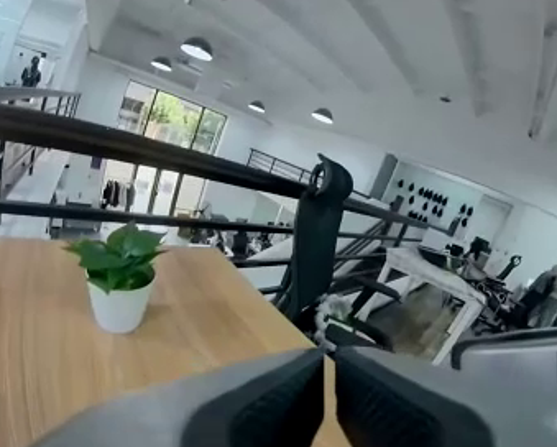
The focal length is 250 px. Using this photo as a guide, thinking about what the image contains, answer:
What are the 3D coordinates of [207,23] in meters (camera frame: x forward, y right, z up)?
(4.411, -1.619, 4.103)

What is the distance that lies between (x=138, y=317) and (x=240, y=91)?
7.503 m

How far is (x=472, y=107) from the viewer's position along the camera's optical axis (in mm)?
3672

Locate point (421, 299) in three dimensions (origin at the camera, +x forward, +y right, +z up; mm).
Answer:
(2986, 1956, -1080)

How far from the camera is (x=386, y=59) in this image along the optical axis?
12.975ft

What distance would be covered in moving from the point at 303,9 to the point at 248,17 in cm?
116.8

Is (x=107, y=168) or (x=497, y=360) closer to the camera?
(x=497, y=360)

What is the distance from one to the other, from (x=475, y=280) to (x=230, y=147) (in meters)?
7.324

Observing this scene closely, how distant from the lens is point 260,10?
3.696 metres

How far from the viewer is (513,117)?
3.244 meters

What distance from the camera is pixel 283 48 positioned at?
4904 mm

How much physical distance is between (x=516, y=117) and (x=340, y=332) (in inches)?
213.94

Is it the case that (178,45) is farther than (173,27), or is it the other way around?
(178,45)

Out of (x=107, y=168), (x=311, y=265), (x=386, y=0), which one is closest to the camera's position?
(x=311, y=265)

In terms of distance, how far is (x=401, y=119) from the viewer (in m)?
5.045

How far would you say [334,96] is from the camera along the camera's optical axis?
6292 millimetres

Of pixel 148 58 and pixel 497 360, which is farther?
pixel 148 58

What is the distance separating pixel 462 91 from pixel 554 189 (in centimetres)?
261.1

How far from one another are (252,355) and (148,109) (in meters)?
7.412

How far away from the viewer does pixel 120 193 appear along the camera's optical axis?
6.697 metres

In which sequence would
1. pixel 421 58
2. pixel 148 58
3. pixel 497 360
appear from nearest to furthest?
pixel 497 360, pixel 421 58, pixel 148 58

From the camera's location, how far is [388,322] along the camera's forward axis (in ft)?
7.098

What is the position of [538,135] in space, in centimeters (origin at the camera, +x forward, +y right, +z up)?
(286.0, 457.4, 167.7)
